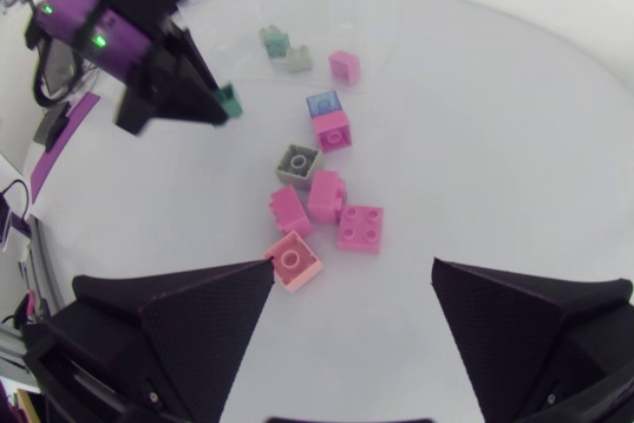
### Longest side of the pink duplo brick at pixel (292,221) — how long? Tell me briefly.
About 3.6 centimeters.

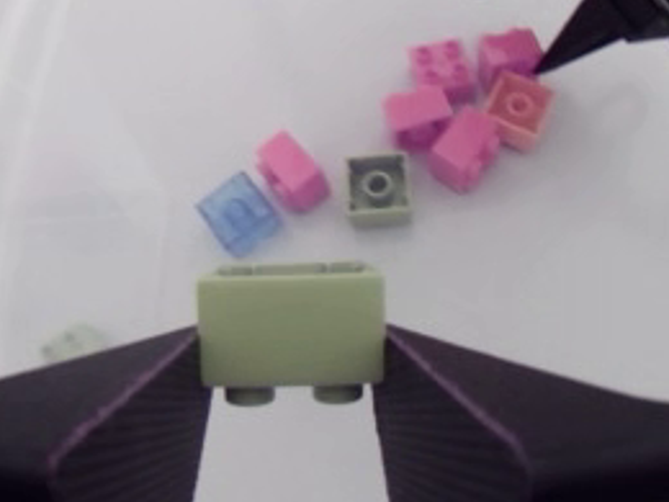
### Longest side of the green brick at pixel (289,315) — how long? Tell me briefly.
About 3.1 centimeters.

